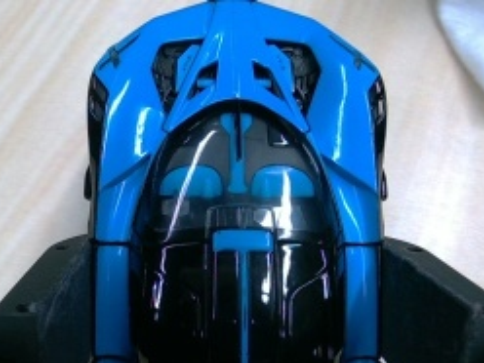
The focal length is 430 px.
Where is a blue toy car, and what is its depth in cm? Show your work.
Location: (239, 112)
Edge pixels: (90, 234), (381, 232)
Apparent span = √((381 − 90)² + (234 − 232)²) = 291 px
Actual span ≈ 5.7 cm
Distance = focal length × actual span / apparent span = 430 × 5.7 / 291 = 8.4 cm
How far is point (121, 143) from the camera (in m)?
0.085
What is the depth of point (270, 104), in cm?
8.5
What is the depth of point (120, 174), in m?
0.084
